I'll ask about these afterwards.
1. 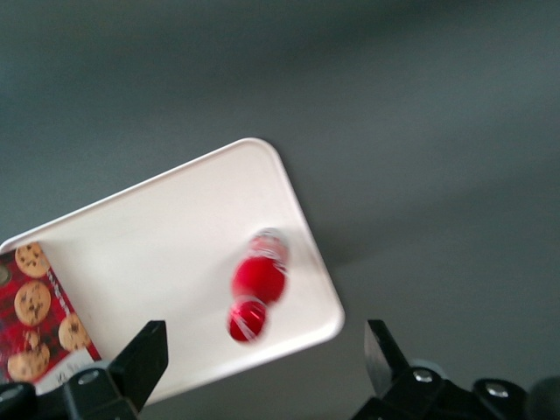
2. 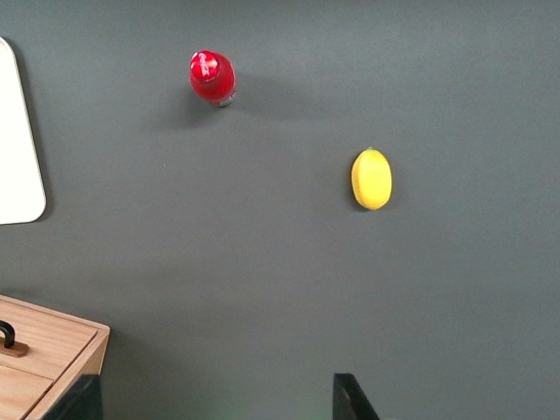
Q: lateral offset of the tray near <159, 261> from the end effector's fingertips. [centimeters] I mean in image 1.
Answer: Roughly 14.7 cm to the left.
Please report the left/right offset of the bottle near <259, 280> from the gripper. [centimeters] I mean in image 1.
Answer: Around 1.1 cm to the left.
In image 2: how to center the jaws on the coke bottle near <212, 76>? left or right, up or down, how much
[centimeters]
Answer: I'd say 2.1 cm to the left and 20.4 cm up.
